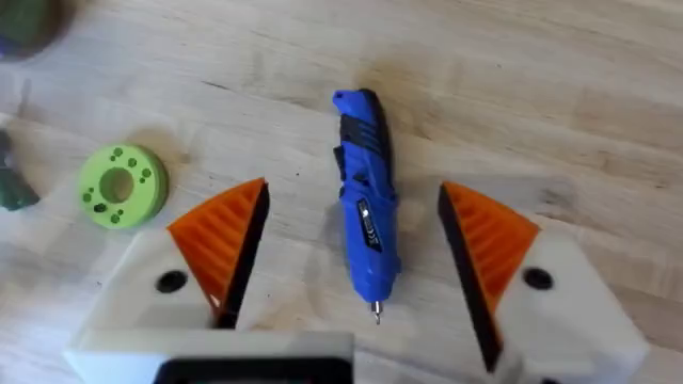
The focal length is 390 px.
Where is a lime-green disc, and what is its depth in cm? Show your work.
Position in the image: (122, 179)
Edge pixels: (79, 186), (167, 186)
Span in the image = 167 - 79 = 88 px
True span ≈ 8.9 cm
Distance from the camera = focal length × true span / span in the image = 390 × 8.9 / 88 = 39.4 cm
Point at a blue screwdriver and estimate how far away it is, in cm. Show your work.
Position in the image: (364, 155)
Edge pixels: (356, 91), (381, 313)
Span in the image = √((381 - 356)² + (313 - 91)²) = 223 px
True span ≈ 21.8 cm
Distance from the camera = focal length × true span / span in the image = 390 × 21.8 / 223 = 38.1 cm
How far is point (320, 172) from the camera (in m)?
0.41
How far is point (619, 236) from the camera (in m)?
0.38
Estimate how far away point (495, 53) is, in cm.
39.8
